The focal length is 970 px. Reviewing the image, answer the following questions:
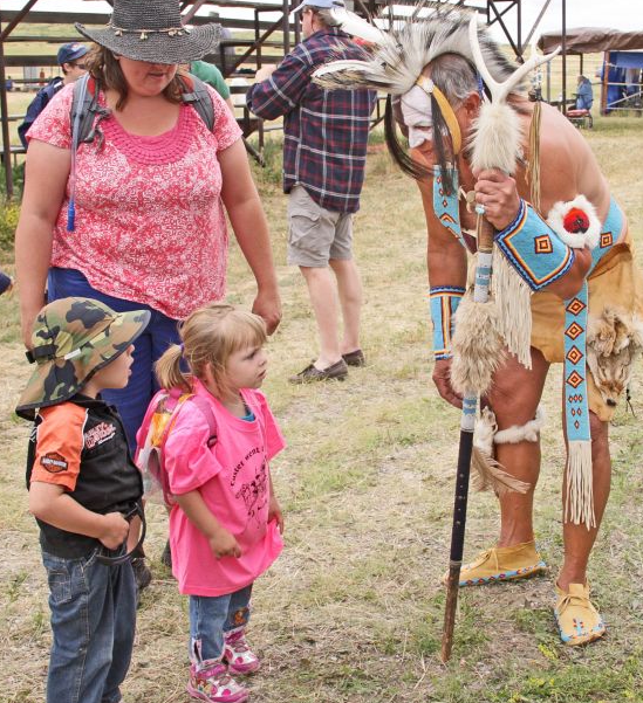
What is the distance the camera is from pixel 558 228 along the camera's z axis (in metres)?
2.62

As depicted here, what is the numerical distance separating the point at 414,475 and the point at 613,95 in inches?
979

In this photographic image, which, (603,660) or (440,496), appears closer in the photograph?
(603,660)

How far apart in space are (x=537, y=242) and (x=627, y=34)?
26043 millimetres

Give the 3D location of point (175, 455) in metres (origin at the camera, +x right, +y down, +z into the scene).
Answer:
(-0.37, 0.27, 2.47)

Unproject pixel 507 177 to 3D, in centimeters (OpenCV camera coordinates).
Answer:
(48, -45, 249)

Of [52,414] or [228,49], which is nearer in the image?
[52,414]

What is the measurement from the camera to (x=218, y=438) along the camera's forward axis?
256 cm

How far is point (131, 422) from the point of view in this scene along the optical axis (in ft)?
10.4

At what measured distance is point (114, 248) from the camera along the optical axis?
2.93 metres

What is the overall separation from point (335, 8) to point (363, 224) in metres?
7.80

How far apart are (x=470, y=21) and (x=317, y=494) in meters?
2.15

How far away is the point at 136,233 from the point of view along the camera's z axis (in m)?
2.92

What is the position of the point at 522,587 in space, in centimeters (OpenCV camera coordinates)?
(69, 81, 331)

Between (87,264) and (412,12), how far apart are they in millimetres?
1233

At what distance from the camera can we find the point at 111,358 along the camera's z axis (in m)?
2.25

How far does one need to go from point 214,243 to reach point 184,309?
243 mm

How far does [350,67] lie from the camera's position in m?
2.74

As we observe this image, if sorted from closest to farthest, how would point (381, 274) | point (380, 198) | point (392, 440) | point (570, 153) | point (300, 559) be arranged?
point (570, 153), point (300, 559), point (392, 440), point (381, 274), point (380, 198)

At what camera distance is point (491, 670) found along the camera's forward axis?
284cm

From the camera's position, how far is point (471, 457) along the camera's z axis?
303 centimetres

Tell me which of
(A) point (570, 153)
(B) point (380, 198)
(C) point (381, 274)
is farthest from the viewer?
(B) point (380, 198)

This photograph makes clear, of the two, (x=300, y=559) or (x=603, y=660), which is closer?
(x=603, y=660)
